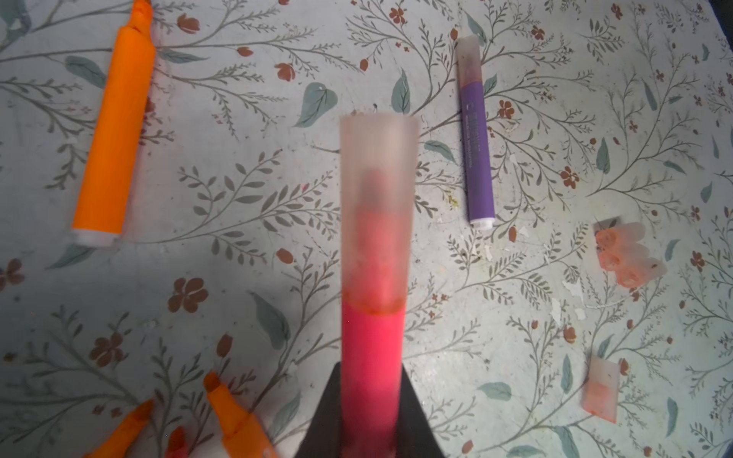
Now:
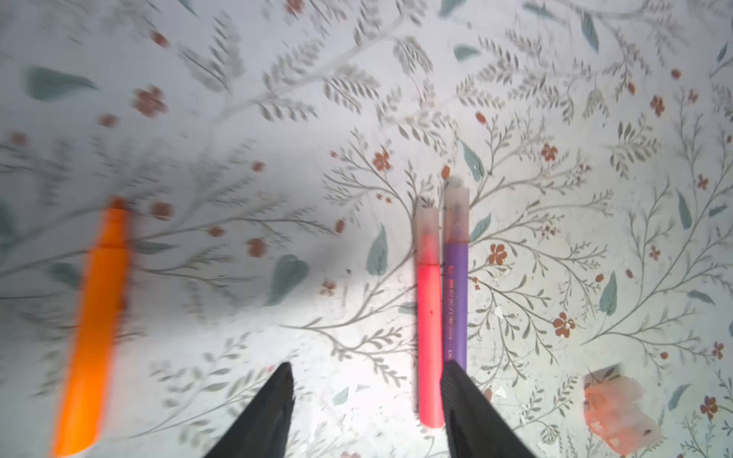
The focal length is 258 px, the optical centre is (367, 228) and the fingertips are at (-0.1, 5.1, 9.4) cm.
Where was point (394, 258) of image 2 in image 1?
[416, 100]
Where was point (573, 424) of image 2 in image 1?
[590, 266]
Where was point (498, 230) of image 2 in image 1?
[504, 89]
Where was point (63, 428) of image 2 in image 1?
[81, 199]
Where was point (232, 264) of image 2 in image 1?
[262, 84]
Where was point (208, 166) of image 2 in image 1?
out of view
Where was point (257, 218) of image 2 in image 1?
[285, 46]
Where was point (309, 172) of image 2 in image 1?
[332, 13]
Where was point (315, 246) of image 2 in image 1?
[342, 79]
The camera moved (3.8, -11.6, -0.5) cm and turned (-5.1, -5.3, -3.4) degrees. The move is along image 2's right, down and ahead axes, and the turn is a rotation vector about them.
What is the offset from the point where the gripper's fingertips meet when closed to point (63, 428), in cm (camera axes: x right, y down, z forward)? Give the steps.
Match in image 1: (81, 199)
Lens distortion: small
Corrected for the turn = (81, 199) rotated by (5.1, 5.3, 3.4) degrees = (128, 164)
Disparity in y = 164 − 428 = -264 px
Pixels from centre = 164 − 228 = -64 px
Depth = (focal length × move down − pixels from centre × move ahead) ÷ disparity = (258 × (-11.6) − (-64) × (-0.5)) ÷ (-264) = (-2992.8 − 32) ÷ (-264) = -3024.8 ÷ (-264) = 11.5 cm
Right of the camera ≈ -13.6 cm
Down from the camera ≈ 8.3 cm
From the fingertips = (right, down, depth) − fingertips = (-13.6, 8.3, 11.5) − (-0.1, 5.1, 9.4) = (-13.5, 3.2, 2.1) cm
Would the fingertips close on that exact spot? no
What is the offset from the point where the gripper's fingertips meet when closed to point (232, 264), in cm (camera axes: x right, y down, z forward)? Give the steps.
Match in image 1: (262, 84)
Lens distortion: small
Corrected for the turn = (262, 84) rotated by (5.1, 5.3, 3.4) degrees = (293, 52)
Disparity in y = 52 − 264 = -212 px
Pixels from centre = 52 − 228 = -176 px
Depth = (focal length × move down − pixels from centre × move ahead) ÷ disparity = (258 × (-11.6) − (-176) × (-0.5)) ÷ (-212) = (-2992.8 − 88) ÷ (-212) = -3080.8 ÷ (-212) = 14.5 cm
Right of the camera = (x − centre x) × depth ÷ focal length = (232 − 367) × 14.5 ÷ 258 = -7.6 cm
Down from the camera = (y − centre y) × depth ÷ focal length = (264 − 228) × 14.5 ÷ 258 = 2.0 cm
From the fingertips = (right, down, depth) − fingertips = (-7.6, 2.0, 14.5) − (-0.1, 5.1, 9.4) = (-7.5, -3.1, 5.1) cm
Would the fingertips close on that exact spot? no
